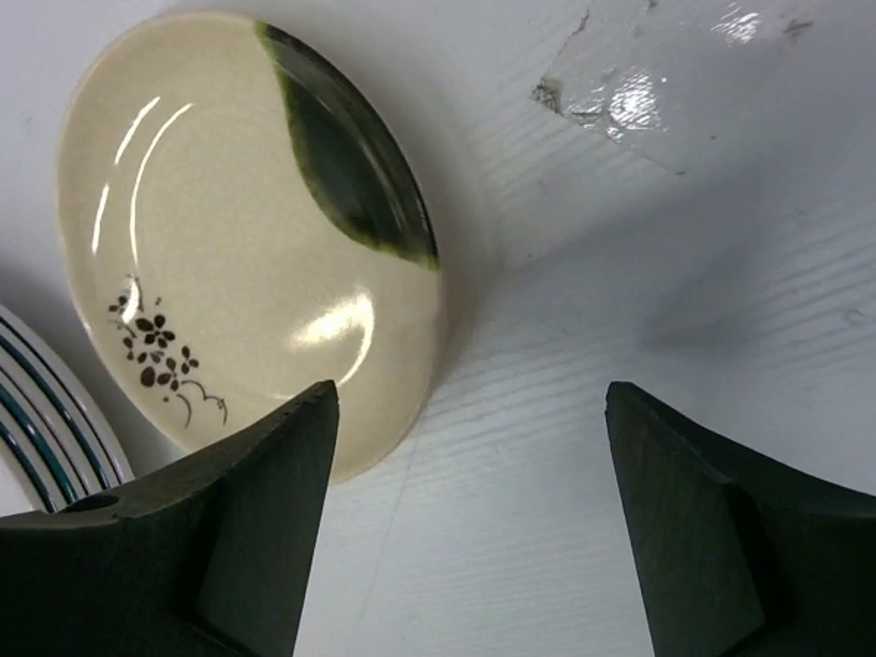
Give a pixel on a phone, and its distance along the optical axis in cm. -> I don't see any phone in this image.
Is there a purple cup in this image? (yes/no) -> no
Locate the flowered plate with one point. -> (250, 247)
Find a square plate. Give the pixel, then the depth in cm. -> I don't see the square plate anywhere in the frame.
